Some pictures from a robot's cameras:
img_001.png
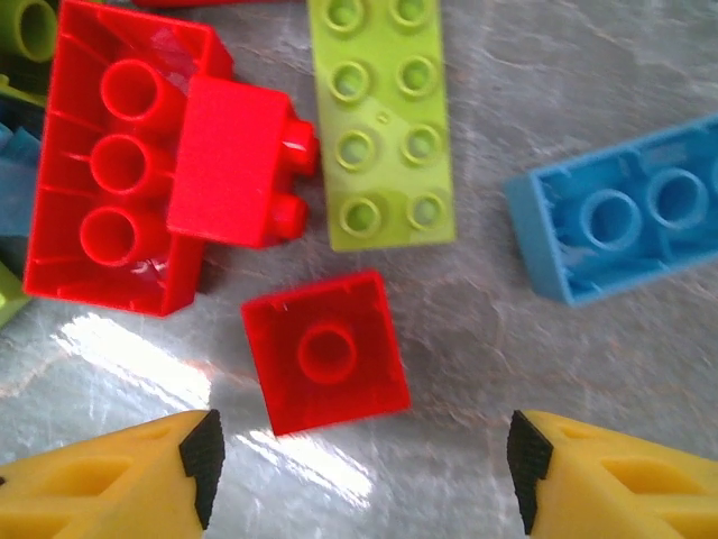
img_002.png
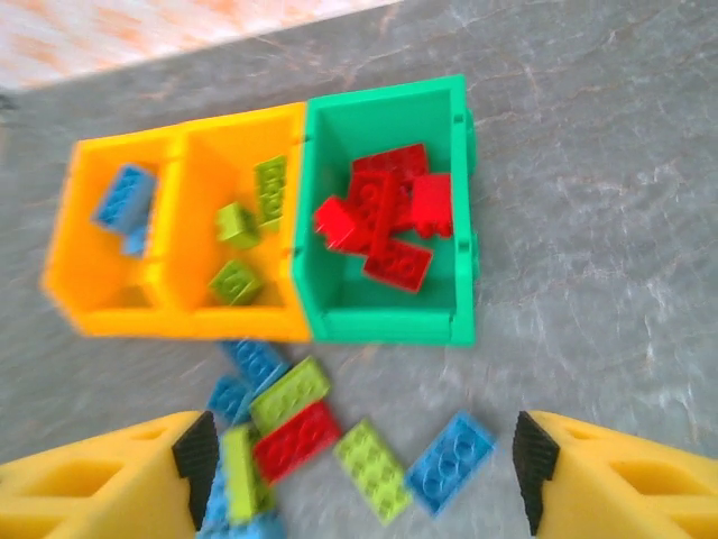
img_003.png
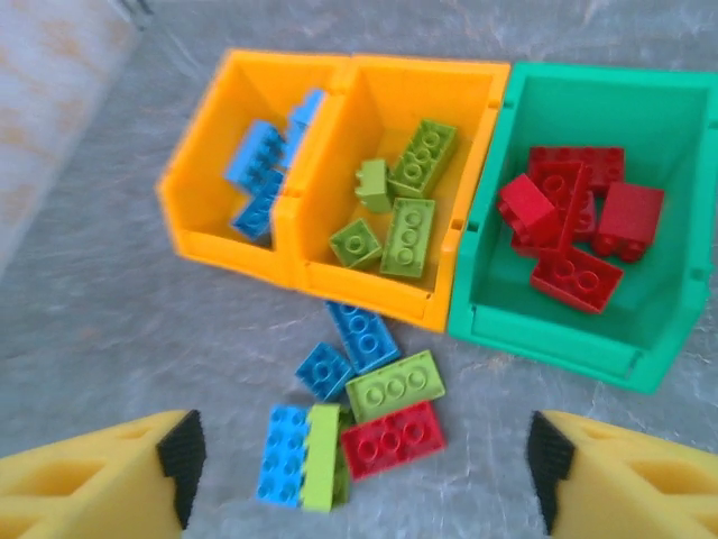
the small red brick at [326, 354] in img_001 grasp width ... 3.2 cm.
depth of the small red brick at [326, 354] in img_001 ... 10.3 cm.
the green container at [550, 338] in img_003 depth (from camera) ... 25.6 cm.
